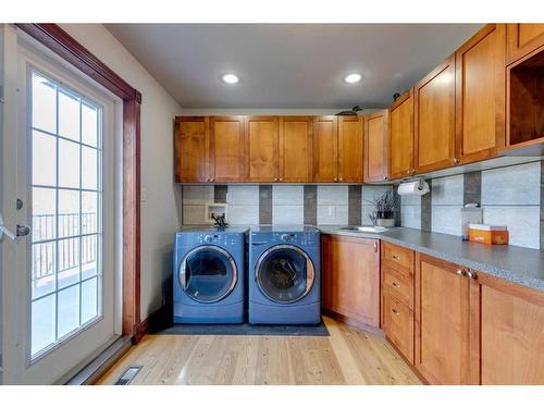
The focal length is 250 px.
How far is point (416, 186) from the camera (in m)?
2.221
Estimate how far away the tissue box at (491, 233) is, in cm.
158.1
